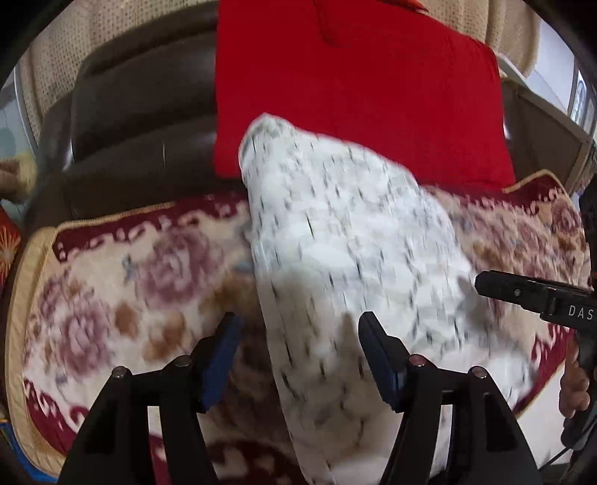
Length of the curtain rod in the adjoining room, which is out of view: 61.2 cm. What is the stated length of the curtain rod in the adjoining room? The stated length of the curtain rod is 61.2 cm.
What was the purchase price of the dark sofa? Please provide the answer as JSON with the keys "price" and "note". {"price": null, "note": "The purchase price cannot be determined from the photo."}
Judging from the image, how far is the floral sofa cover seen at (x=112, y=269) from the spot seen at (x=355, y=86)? 0.56m or so.
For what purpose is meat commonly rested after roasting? Meat is rested so that it retains more of its juices when it is carved.
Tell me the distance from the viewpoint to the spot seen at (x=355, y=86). Estimated at 0.37m.
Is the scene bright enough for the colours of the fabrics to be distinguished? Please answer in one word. Yes
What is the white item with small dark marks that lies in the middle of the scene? A piece of patterned fabric
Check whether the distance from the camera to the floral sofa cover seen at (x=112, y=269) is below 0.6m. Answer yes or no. Yes.
